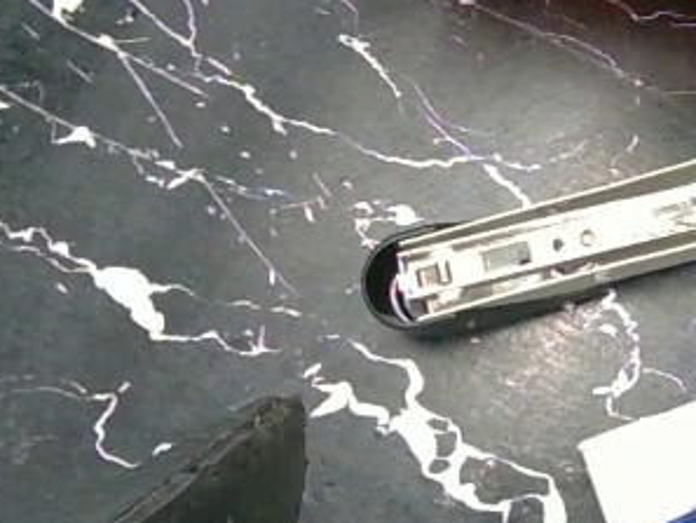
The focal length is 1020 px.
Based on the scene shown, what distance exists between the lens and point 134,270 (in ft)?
1.067

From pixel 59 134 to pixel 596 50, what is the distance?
167 mm

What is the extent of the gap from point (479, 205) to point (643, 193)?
0.050 m

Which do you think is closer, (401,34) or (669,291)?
(669,291)

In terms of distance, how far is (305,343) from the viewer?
12.05 inches

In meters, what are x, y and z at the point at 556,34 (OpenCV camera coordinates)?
(0.063, -0.069, 0.303)

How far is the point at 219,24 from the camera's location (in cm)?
33.3

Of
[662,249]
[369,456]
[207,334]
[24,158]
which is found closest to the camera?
[662,249]

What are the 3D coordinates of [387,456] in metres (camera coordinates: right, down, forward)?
(0.012, 0.056, 0.293)

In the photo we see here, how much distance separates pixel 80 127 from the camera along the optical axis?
339 mm

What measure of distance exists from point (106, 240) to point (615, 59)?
0.533 feet

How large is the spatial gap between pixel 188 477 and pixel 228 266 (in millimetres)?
204

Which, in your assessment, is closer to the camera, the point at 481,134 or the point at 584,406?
the point at 584,406

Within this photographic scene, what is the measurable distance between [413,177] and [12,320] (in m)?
0.128

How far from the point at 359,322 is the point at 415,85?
0.241 ft

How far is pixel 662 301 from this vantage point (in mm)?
280

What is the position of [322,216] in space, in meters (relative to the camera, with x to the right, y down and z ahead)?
(-0.006, -0.013, 0.312)

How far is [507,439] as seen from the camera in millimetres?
285

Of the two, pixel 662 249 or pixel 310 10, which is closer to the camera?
pixel 662 249

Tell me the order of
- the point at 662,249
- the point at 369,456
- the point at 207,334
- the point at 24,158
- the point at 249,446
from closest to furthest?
the point at 249,446 → the point at 662,249 → the point at 369,456 → the point at 207,334 → the point at 24,158

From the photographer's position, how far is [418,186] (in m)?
0.306

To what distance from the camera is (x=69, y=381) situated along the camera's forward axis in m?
0.324

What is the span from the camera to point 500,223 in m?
0.273
